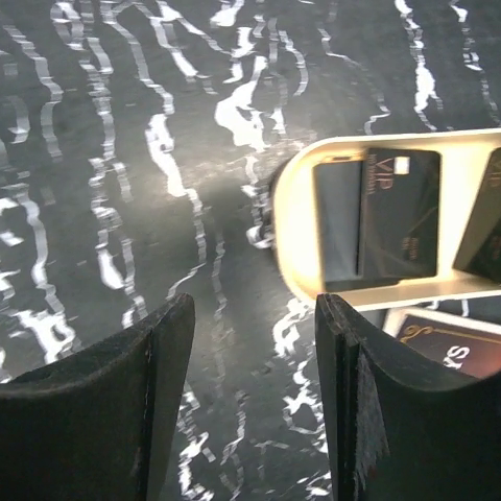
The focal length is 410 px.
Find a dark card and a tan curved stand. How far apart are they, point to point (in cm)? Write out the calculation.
Dark card: pixel (399, 177), depth ~ 27.0 cm
Tan curved stand: pixel (464, 150), depth ~ 27.8 cm
Gap across the image ~ 5.2 cm
Depth gap = 27.8 - 27.0 = 0.8 cm
Distance = sqrt(gap across the image**2 + depth gap**2) = sqrt(5.2**2 + 0.8**2) = 5.3 cm
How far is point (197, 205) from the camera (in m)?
0.267
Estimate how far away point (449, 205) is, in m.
0.283
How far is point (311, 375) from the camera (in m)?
0.295
